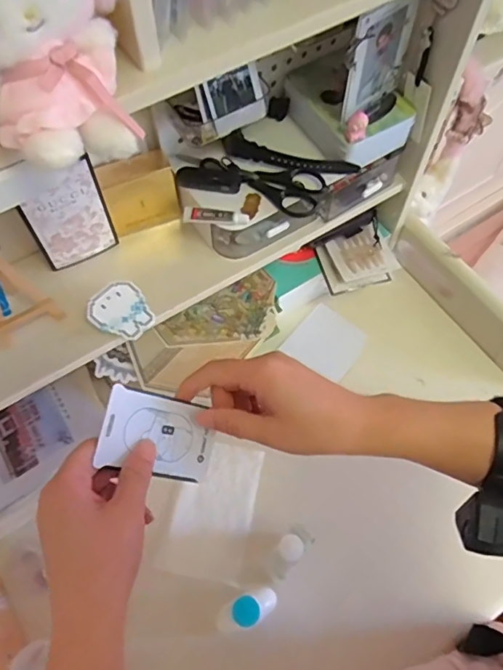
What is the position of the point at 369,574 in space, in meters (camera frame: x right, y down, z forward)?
(0.129, 0.261, 0.572)

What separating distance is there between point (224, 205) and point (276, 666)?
47.6cm

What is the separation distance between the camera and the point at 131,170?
55.1 cm

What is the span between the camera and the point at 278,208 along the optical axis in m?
0.543

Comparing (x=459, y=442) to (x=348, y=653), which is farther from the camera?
(x=348, y=653)

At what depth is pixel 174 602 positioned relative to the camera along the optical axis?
55.0 cm

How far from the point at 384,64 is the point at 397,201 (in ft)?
0.607

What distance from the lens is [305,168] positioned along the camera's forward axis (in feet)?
1.798

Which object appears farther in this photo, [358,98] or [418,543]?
[418,543]

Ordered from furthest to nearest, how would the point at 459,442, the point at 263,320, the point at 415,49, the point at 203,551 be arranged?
the point at 263,320
the point at 203,551
the point at 415,49
the point at 459,442

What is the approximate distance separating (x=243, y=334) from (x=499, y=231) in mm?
673

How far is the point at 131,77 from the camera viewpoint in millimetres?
336

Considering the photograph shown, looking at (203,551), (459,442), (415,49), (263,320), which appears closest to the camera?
(459,442)

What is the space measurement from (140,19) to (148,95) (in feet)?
0.203

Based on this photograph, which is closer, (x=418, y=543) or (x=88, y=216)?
(x=88, y=216)

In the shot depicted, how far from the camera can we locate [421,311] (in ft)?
2.439

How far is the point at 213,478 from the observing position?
1.998ft

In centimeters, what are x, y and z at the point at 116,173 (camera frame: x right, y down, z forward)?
(-14.0, -16.8, 54.5)

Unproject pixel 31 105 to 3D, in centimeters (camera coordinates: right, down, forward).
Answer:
(-11.4, -11.9, 27.2)

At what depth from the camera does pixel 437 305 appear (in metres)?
0.725

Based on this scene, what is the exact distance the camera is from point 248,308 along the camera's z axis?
2.133ft

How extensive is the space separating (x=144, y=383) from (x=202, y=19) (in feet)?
1.197

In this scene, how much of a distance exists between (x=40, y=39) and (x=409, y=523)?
56.1 centimetres
